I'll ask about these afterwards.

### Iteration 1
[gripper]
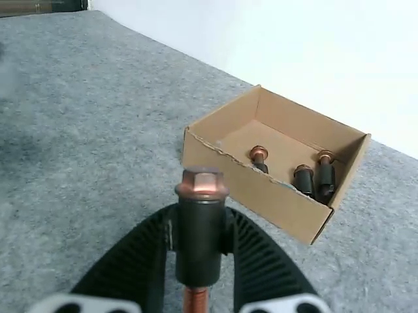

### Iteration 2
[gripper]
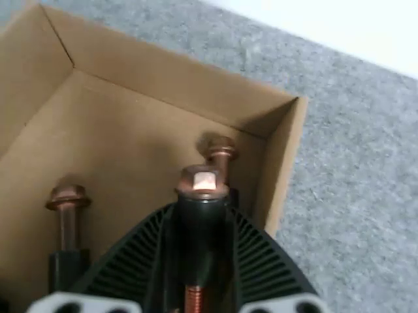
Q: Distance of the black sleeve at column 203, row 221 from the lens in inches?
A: 4.4 inches.
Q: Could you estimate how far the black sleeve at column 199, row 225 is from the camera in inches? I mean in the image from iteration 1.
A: 4.4 inches.
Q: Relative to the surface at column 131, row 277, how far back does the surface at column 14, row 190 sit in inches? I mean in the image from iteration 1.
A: 6.6 inches.
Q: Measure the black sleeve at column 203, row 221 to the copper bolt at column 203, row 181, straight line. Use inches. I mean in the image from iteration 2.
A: 0.6 inches.
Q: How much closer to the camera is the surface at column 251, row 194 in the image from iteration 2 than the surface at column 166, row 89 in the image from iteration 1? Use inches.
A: 10.8 inches.
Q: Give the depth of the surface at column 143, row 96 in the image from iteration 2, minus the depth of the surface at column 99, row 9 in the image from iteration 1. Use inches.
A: -19.0 inches.
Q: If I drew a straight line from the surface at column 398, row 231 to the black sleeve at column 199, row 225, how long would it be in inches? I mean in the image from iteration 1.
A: 10.3 inches.
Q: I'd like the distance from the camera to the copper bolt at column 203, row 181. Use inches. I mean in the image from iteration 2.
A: 4.4 inches.
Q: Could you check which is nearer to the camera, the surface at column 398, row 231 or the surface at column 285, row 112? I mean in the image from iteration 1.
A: The surface at column 398, row 231.
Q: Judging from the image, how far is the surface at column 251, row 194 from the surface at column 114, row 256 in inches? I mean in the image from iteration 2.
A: 3.7 inches.
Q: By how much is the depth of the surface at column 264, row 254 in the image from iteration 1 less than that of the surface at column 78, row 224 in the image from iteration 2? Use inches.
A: 1.9 inches.
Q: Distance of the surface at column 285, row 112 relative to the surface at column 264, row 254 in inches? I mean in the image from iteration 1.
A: 12.0 inches.
